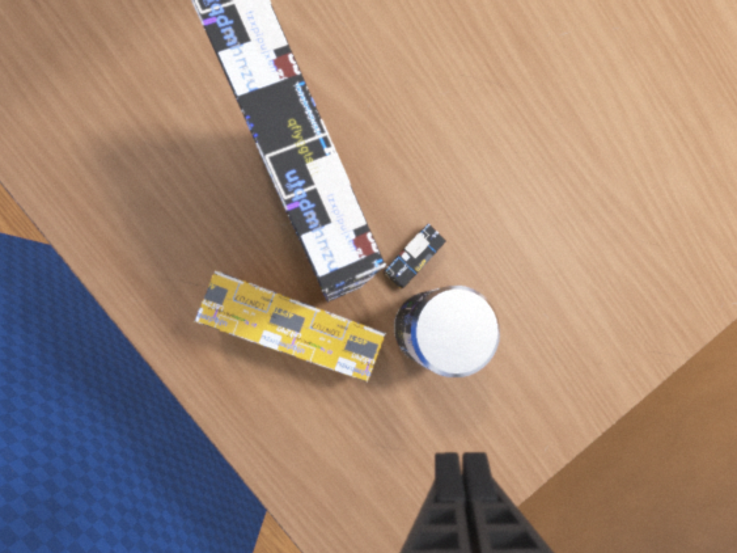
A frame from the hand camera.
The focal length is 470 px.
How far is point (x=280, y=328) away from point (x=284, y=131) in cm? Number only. 18.9
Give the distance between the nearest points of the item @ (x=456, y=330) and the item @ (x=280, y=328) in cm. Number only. 1.6
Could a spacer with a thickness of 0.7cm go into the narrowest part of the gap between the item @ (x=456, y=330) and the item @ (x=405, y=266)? yes
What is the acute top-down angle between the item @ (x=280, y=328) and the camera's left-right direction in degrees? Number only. 21
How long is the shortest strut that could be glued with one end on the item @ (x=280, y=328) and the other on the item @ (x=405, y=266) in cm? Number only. 4.8
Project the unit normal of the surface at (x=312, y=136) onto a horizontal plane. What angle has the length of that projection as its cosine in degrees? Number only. 90
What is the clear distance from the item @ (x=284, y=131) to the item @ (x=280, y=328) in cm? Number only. 0.9
